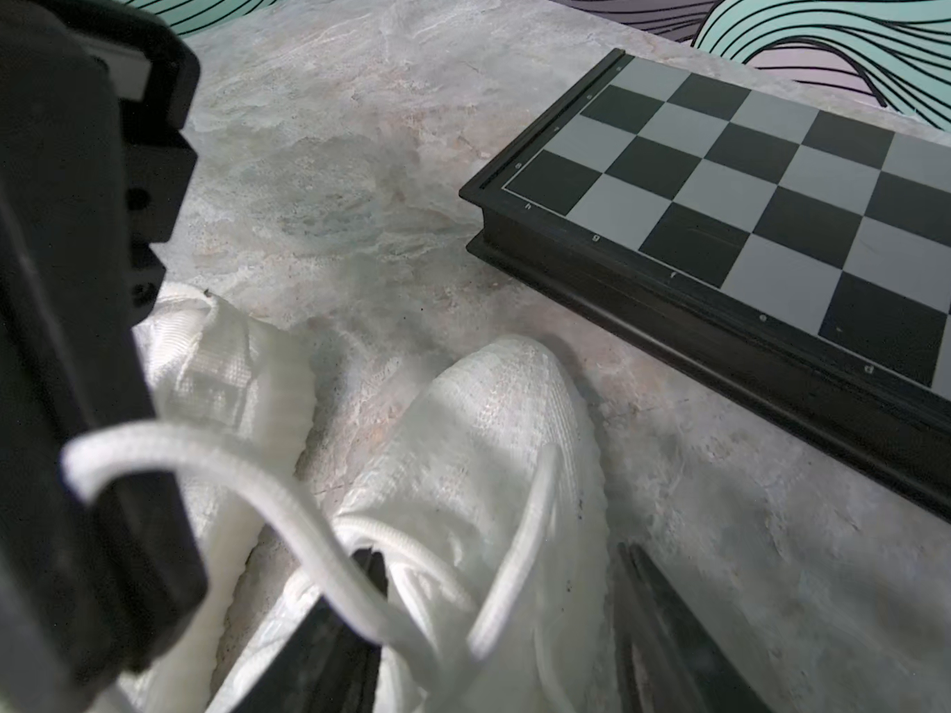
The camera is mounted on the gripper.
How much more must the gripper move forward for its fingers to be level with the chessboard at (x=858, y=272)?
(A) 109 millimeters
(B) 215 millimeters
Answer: A
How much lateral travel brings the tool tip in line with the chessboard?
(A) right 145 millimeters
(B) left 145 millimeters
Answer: A
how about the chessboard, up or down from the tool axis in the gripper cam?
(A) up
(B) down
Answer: A
